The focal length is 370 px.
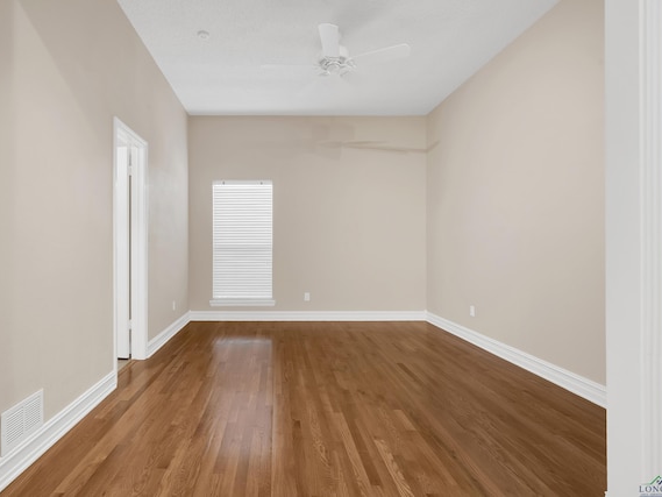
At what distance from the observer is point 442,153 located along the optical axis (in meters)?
5.67

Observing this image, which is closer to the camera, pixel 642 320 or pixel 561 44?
pixel 642 320

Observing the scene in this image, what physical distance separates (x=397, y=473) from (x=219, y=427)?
115 centimetres

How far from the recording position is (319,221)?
6.21 metres

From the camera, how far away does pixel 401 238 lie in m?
6.30

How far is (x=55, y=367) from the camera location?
225 cm

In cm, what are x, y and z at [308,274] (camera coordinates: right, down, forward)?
(-37, 42, 618)

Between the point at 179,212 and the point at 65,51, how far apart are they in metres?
3.22

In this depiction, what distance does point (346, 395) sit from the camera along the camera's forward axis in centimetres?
295

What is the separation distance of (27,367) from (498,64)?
16.2 feet

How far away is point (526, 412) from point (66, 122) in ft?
12.2

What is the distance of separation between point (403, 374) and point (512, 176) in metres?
2.31

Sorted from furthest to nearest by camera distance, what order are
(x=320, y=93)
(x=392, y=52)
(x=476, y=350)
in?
(x=320, y=93), (x=476, y=350), (x=392, y=52)

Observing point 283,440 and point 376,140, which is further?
point 376,140

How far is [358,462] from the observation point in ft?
6.54

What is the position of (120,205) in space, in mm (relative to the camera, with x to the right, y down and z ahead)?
(-2130, -435, 3723)

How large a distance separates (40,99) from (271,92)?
3.43 m

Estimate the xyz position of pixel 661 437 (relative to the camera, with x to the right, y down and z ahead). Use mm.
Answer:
(950, 542, 1102)

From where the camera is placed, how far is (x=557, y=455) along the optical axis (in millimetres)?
2111

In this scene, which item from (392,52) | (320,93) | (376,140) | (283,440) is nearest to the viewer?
(283,440)

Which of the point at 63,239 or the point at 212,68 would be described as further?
the point at 212,68

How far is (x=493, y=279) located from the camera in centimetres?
427

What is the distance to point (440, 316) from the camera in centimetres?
572
